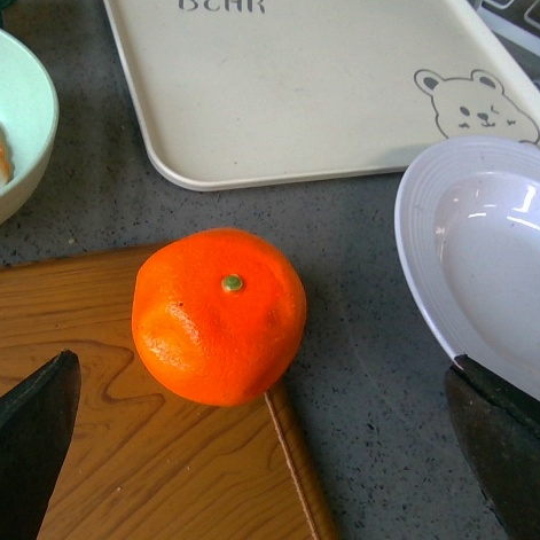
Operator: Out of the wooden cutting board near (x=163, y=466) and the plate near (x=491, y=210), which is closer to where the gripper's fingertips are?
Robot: the wooden cutting board
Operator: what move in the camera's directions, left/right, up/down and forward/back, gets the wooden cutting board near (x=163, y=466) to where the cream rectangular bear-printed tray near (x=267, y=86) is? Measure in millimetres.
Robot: right 59 millimeters, up 217 millimeters, forward 146 millimeters
